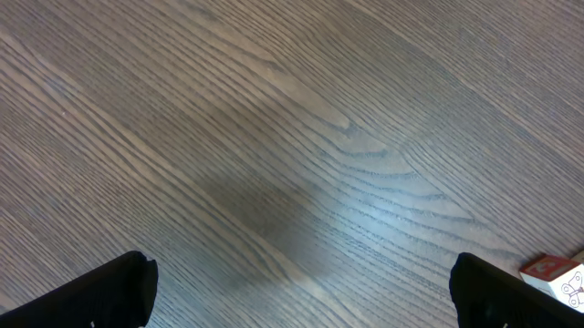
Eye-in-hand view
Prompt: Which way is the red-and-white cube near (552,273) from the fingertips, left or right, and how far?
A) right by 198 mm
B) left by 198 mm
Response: A)

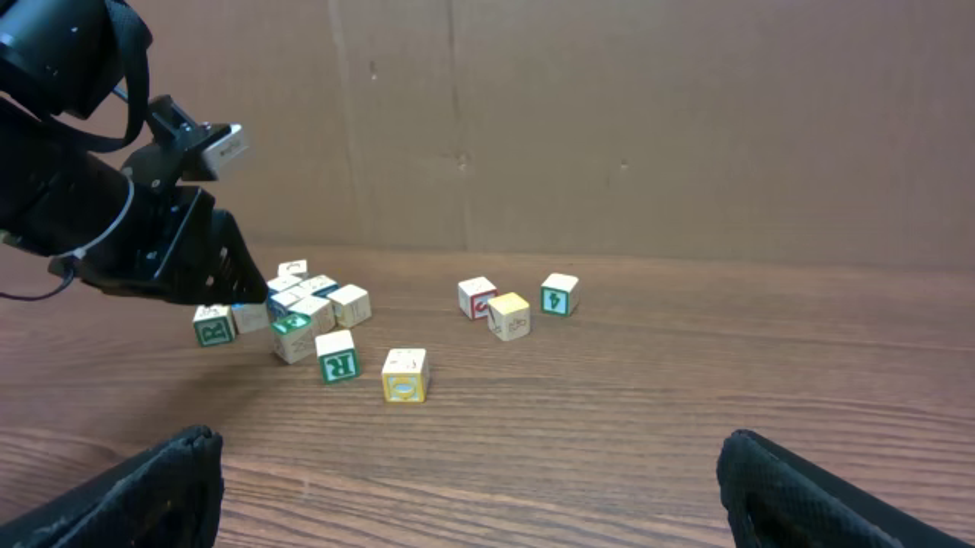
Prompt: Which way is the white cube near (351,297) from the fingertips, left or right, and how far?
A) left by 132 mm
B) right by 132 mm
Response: A)

